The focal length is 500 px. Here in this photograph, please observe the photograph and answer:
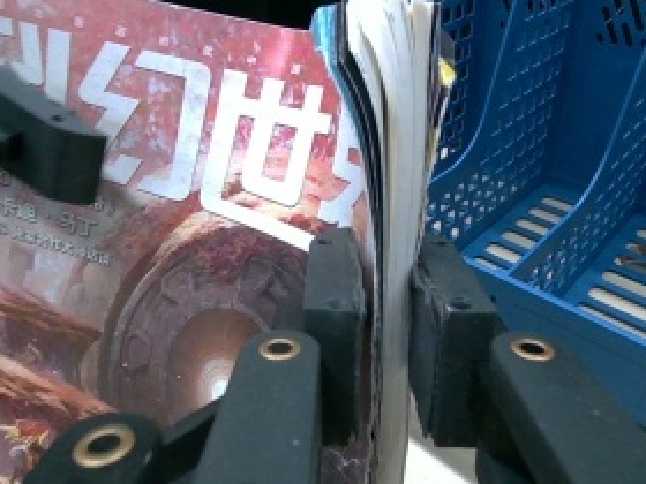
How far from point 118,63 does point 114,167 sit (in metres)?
0.03

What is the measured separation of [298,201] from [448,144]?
364 mm

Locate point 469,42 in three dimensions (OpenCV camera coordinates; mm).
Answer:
(129, -175, 433)

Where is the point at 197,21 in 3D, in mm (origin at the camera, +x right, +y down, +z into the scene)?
(-33, -58, 131)

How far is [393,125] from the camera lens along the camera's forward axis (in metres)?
0.08

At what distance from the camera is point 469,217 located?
0.39 metres

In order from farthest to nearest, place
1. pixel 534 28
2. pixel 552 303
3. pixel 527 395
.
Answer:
pixel 534 28, pixel 552 303, pixel 527 395

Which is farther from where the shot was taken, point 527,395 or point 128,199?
point 128,199

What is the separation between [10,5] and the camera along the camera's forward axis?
0.475 ft

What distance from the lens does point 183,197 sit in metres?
0.14

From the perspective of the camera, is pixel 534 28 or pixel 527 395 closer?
pixel 527 395

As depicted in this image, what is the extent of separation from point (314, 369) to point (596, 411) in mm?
33

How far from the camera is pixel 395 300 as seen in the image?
0.09 metres

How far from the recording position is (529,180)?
45.0 cm

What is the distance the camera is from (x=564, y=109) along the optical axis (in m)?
0.44

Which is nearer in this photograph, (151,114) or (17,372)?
(151,114)

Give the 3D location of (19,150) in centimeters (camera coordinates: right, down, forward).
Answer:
(-8.1, -2.5, 13.5)

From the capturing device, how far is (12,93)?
13.3 cm

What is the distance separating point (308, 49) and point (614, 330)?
169 mm

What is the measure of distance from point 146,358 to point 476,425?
11.0 centimetres

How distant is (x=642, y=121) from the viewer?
1.063 feet

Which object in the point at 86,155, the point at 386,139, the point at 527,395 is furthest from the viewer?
the point at 86,155

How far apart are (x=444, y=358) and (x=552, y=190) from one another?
0.44m
